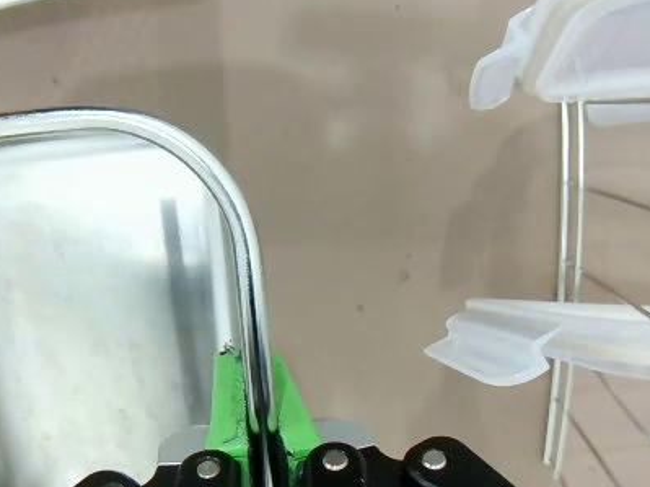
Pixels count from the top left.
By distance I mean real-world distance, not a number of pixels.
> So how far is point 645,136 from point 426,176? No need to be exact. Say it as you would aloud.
One hundred eight millimetres.
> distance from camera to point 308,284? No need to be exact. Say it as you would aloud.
Two hundred seventy-five millimetres.
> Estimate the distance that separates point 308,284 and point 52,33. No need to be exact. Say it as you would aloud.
One hundred eighty-five millimetres.
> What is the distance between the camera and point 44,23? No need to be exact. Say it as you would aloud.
Two hundred seventy-one millimetres.
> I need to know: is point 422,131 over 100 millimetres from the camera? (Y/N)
Y.
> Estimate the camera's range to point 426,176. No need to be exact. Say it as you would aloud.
Two hundred sixty-one millimetres.
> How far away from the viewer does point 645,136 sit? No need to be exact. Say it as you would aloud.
Two hundred forty-six millimetres.
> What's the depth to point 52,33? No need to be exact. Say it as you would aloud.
Two hundred seventy-one millimetres.
